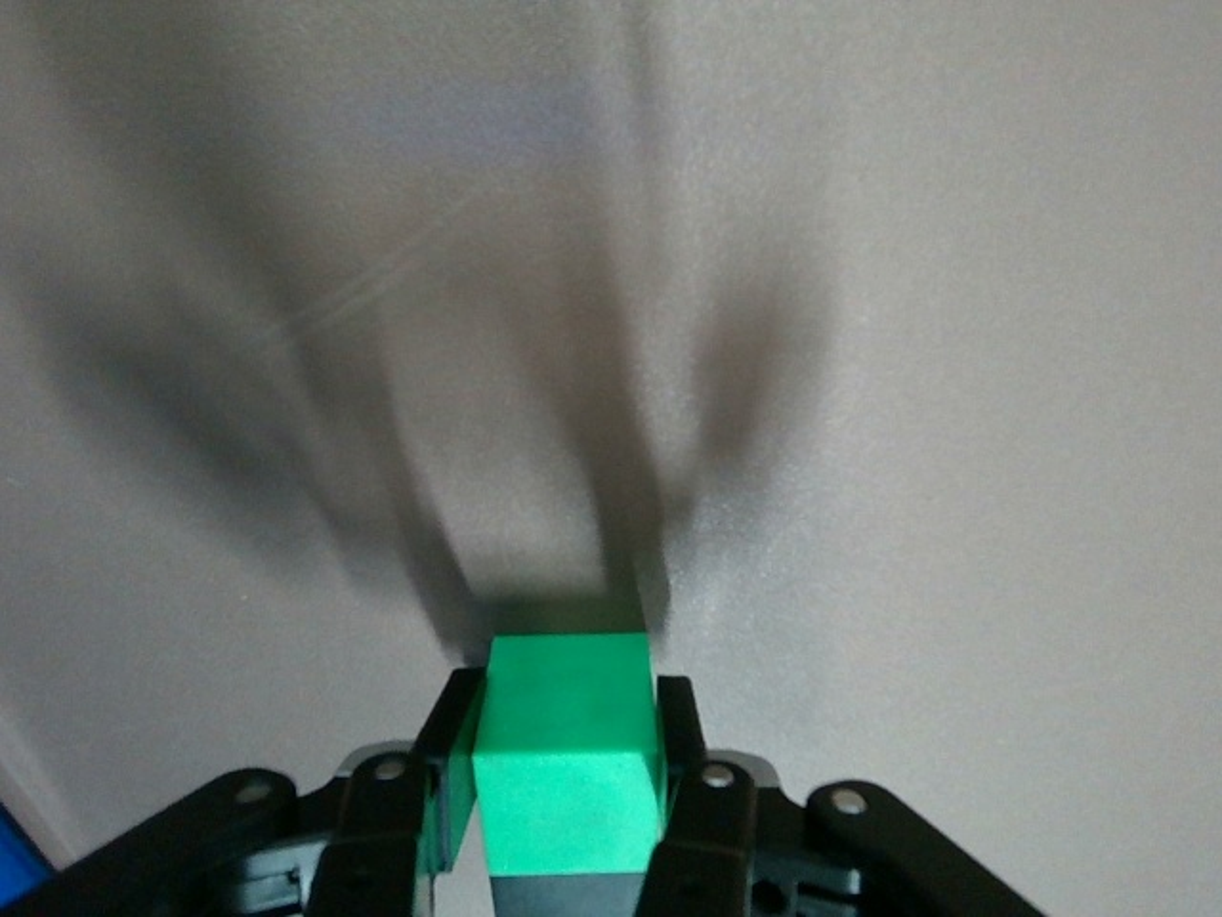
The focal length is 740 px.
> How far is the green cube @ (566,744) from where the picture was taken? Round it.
About 13 centimetres
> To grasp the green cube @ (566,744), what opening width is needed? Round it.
About 3 centimetres
